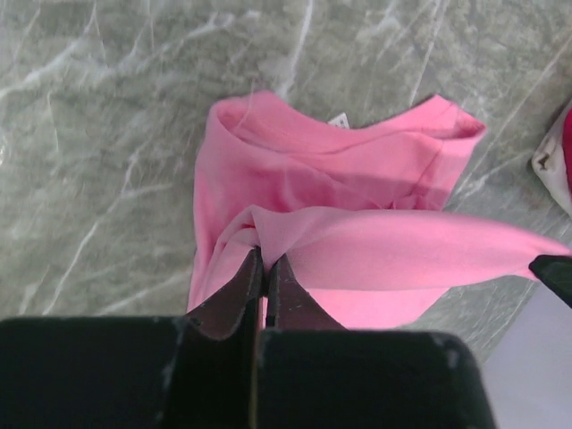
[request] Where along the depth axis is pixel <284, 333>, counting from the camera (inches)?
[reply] 1.3 in.
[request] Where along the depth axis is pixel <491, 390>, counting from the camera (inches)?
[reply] 27.3 in.
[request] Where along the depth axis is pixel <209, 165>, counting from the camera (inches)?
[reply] 8.2 in.
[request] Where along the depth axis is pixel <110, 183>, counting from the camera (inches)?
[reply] 7.6 in.
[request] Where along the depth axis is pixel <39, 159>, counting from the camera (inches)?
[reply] 6.7 in.
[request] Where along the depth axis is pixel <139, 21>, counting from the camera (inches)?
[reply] 6.5 in.
